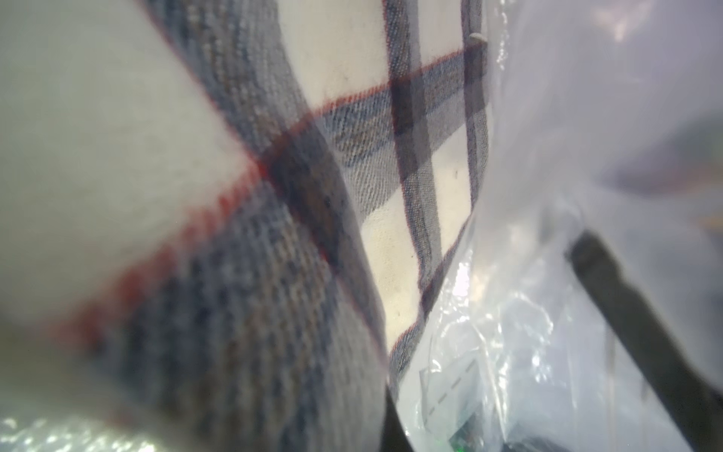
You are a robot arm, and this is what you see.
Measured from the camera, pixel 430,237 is 0.172 m away.
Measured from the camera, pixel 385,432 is 0.060 m away.
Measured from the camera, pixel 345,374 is 0.073 m away.
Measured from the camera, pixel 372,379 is 0.074 m away.
